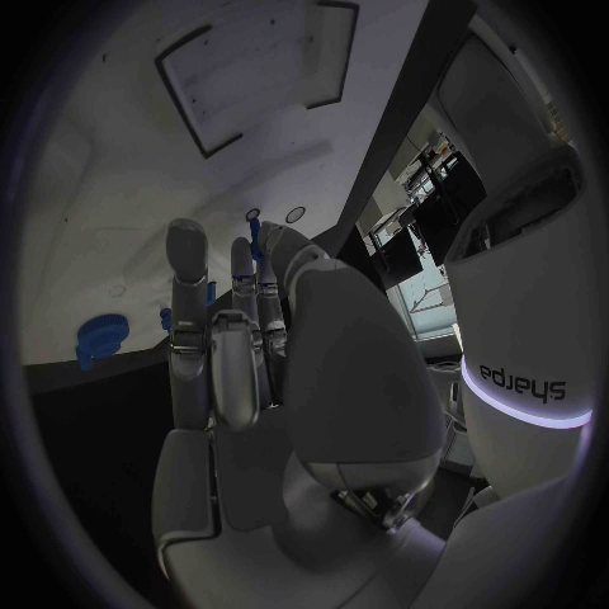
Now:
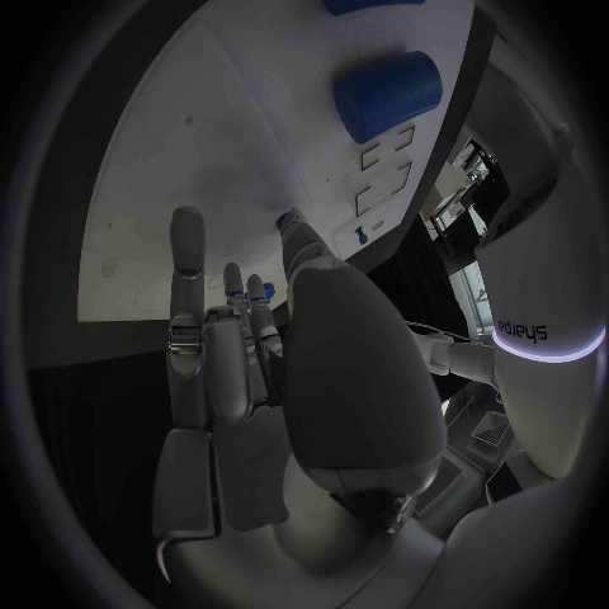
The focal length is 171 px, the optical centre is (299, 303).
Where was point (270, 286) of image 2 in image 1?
[117, 318]
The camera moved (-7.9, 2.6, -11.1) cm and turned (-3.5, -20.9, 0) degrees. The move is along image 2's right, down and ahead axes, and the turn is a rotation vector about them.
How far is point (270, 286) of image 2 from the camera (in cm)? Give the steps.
Match in image 1: (117, 318)
Lens distortion: too large to triangulate
Depth by eye ≈ 27.5 cm
